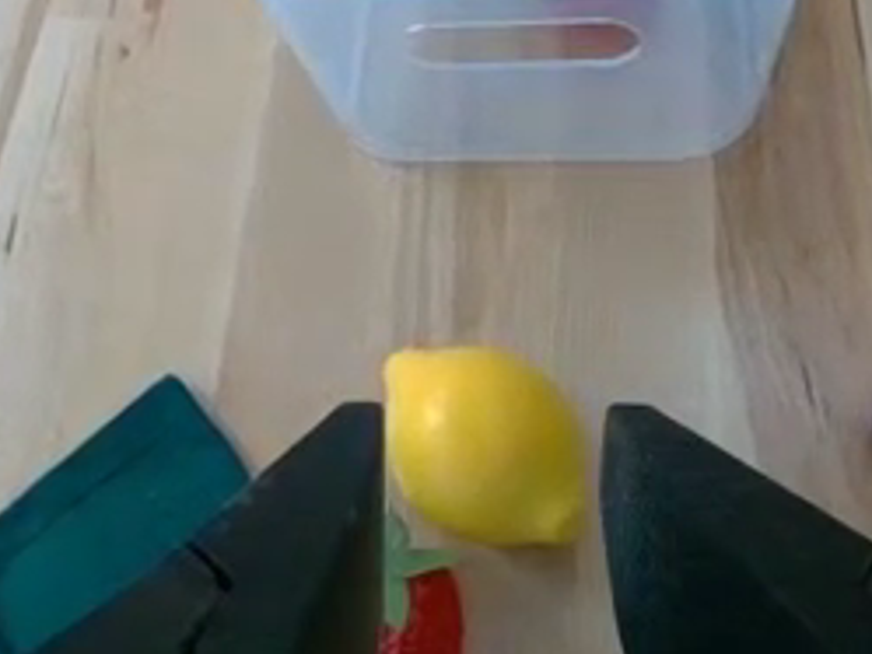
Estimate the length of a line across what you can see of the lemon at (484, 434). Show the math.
Real size ~ 4.6 cm
Edge pixels: (481, 346), (489, 542)
Size in the image = sqrt((489 - 481)**2 + (542 - 346)**2) = 196 px
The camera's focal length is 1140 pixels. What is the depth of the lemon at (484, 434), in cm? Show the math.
Distance from the camera = focal length * real size / size in the image = 1140 * 4.6 / 196 = 26.8 cm
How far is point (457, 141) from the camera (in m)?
0.332
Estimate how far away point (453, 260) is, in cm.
32.0
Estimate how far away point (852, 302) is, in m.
0.293
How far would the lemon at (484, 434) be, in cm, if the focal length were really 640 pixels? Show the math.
Distance from the camera = focal length * real size / size in the image = 640 * 4.6 / 196 = 15.0 cm
